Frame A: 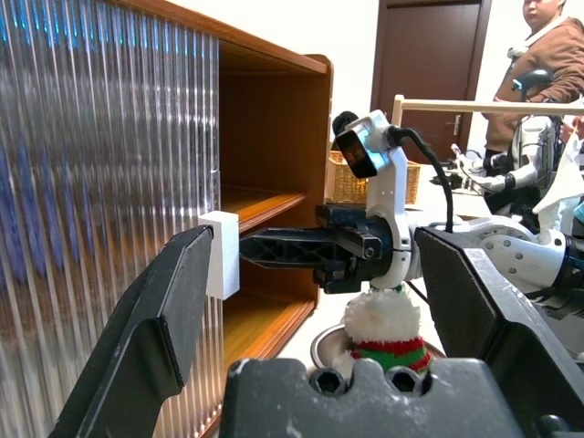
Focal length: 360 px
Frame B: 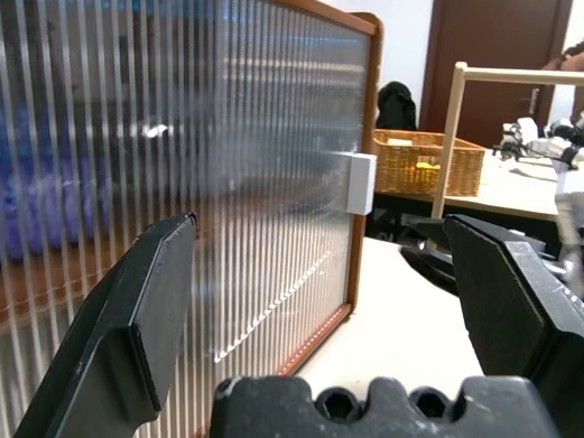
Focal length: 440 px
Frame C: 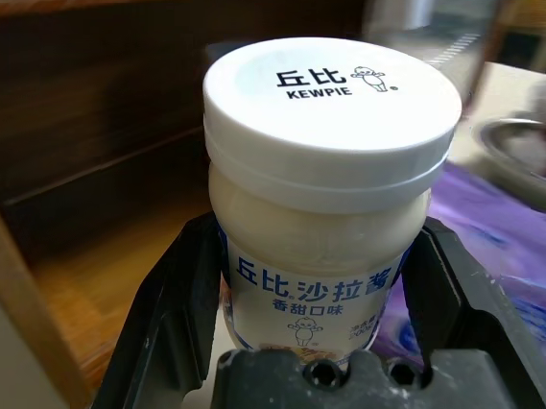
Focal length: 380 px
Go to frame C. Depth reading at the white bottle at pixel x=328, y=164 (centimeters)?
5.8 centimetres.
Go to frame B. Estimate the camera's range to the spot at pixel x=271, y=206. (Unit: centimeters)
29.7 centimetres.
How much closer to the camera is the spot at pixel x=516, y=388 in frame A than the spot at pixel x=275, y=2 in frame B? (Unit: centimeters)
18.1 centimetres.
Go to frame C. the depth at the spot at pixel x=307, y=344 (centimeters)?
9.4 centimetres.
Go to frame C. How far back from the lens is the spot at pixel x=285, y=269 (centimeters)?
7.5 centimetres.
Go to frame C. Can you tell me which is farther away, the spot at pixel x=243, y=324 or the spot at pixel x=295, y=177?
The spot at pixel x=243, y=324.
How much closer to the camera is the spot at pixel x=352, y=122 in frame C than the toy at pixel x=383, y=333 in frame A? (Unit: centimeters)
23.8 centimetres.
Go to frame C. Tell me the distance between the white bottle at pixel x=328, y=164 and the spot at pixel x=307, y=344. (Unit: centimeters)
5.4 centimetres.
